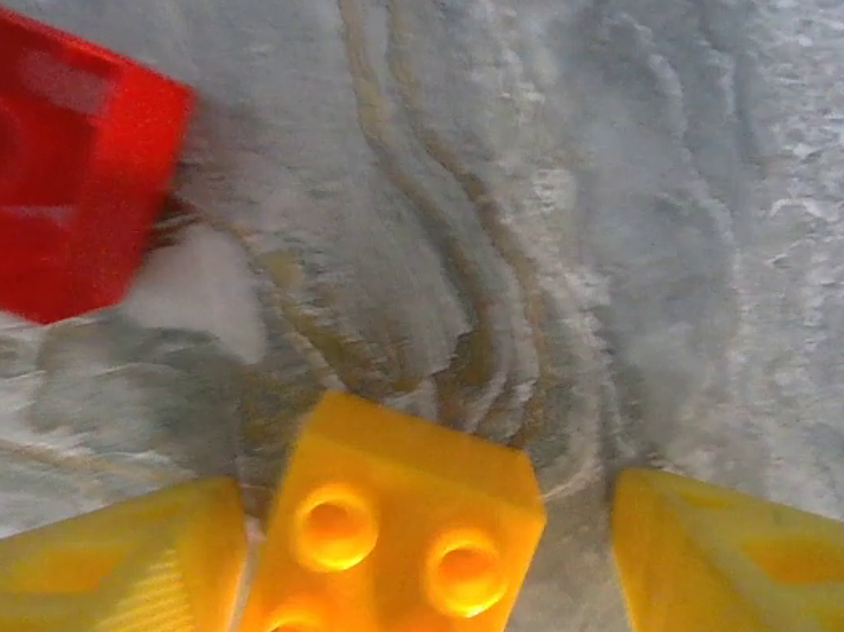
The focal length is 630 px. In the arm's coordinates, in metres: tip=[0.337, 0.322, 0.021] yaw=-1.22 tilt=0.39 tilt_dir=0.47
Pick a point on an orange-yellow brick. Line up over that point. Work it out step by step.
Orange-yellow brick: at (389, 523)
Where the gripper would land: (429, 505)
Offset right in the picture: about -0.004 m
Offset up in the picture: about 0.006 m (measured parallel to the ground, though from here the point appears below the landing spot)
Picture right, in the arm's axes = (cos(yaw), sin(yaw)) = (cos(-1.22), sin(-1.22)) = (0.344, -0.939)
Picture up, in the arm's axes = (-sin(yaw), cos(yaw)) = (0.939, 0.344)
Move = offset right * picture right + offset up * picture up = -0.004 * (0.344, -0.939) + 0.006 * (0.939, 0.344) = (0.004, 0.006) m
Target = tip + move = (0.337, 0.322) + (0.004, 0.006) = (0.341, 0.328) m
Length of the move = sqrt(0.004^2 + 0.006^2) = 0.007 m
Lined up already (within 0.02 m)? 0.007 < 0.02, so yes
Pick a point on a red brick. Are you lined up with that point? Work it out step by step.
Red brick: at (20, 188)
Where the gripper would land: (429, 505)
Offset right in the picture: about -0.045 m
Offset up in the picture: about 0.046 m
Picture right, in the arm's axes = (cos(yaw), sin(yaw)) = (cos(-1.22), sin(-1.22)) = (0.344, -0.939)
Picture up, in the arm's axes = (-sin(yaw), cos(yaw)) = (0.939, 0.344)
Move = offset right * picture right + offset up * picture up = -0.045 * (0.344, -0.939) + 0.046 * (0.939, 0.344) = (0.028, 0.058) m
Target = tip + move = (0.337, 0.322) + (0.028, 0.058) = (0.365, 0.380) m
Length of the move = sqrt(0.028^2 + 0.058^2) = 0.064 m
Lined up (within 0.02 m)? 0.064 >= 0.02, so no
